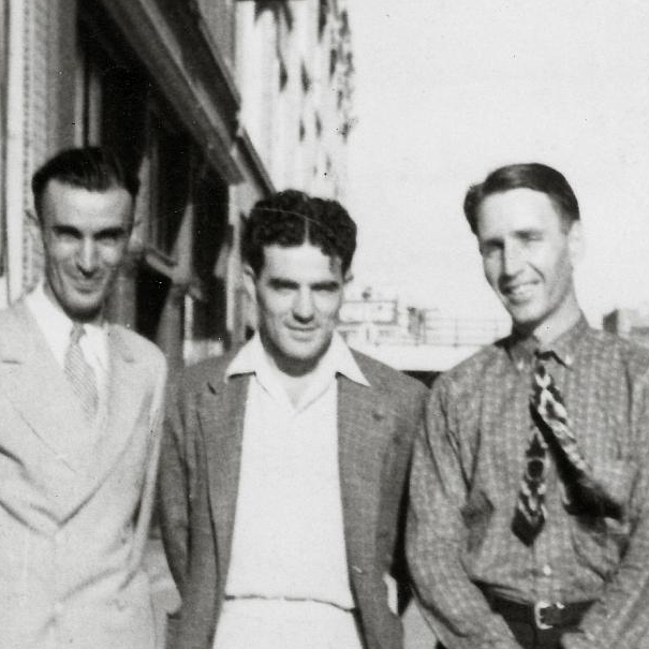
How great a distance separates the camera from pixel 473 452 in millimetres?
3060

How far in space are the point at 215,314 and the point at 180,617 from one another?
16.0 meters

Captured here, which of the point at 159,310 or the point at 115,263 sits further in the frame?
the point at 159,310

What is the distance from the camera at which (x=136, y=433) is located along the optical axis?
10.3 ft

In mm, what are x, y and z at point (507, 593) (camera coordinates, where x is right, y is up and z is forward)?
(390, -572, 2977)

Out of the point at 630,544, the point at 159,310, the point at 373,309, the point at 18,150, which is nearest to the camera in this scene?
the point at 630,544

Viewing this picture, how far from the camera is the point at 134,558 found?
3112 mm

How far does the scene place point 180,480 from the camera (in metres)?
3.33

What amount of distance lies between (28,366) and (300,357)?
2.01ft

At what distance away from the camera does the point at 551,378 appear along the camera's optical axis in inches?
120

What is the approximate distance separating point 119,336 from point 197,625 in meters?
0.68

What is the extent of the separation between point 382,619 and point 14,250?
581 cm

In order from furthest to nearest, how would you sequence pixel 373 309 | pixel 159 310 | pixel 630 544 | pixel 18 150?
pixel 373 309, pixel 159 310, pixel 18 150, pixel 630 544

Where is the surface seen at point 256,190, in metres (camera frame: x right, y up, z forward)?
(-1.04, 2.07, 22.06)

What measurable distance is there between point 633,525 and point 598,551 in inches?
3.7

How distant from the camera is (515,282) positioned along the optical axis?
3056mm

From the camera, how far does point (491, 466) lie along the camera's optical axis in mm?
3009

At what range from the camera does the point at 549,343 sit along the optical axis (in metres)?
3.10

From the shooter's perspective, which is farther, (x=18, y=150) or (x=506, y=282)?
(x=18, y=150)

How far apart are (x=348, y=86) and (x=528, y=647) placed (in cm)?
4253

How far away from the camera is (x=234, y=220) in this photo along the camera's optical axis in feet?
63.3

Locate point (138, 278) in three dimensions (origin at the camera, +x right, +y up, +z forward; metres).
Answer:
(-1.79, 0.44, 13.73)

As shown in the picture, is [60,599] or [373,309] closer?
[60,599]
